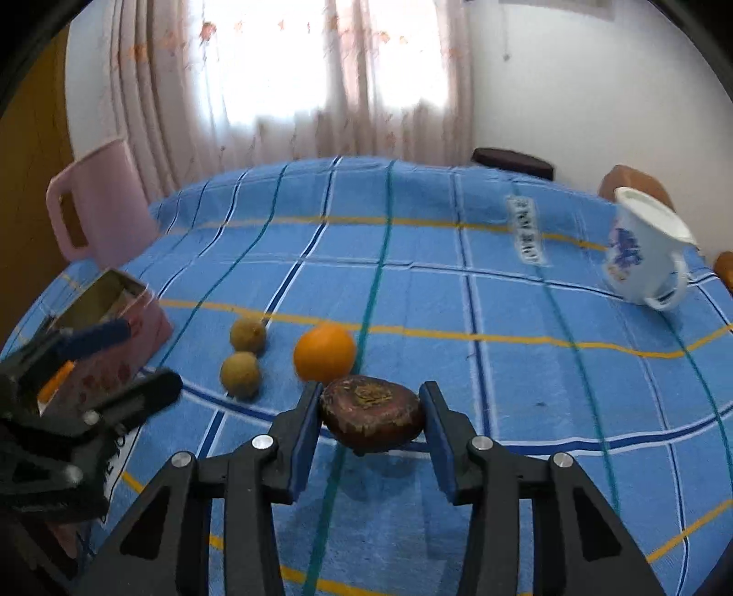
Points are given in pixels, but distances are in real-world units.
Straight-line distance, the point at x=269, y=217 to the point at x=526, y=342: 325mm.
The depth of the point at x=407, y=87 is 1307mm.
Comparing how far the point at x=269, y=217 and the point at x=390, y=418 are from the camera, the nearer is the point at x=390, y=418.
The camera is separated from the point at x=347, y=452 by 131mm.
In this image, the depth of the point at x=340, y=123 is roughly 1118mm.
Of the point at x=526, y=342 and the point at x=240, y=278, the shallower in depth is the point at x=526, y=342.
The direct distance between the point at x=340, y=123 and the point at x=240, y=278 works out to 1238mm.
